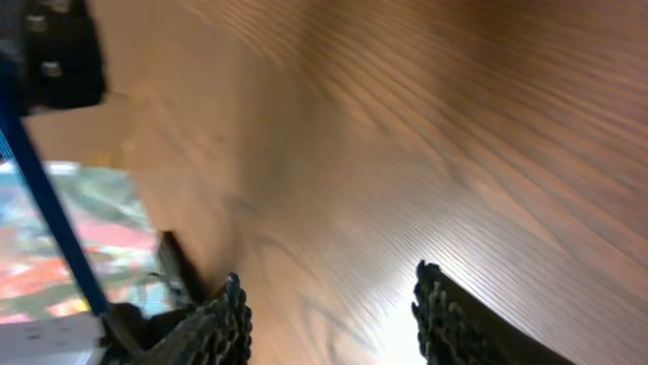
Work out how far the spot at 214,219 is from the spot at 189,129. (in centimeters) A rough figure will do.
19 cm
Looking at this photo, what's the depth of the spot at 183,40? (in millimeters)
637 mm
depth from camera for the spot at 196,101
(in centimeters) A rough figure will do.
59 cm
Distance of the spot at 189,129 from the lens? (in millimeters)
605 mm
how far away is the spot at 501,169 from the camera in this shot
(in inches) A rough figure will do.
10 in
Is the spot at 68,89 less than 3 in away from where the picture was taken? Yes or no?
no
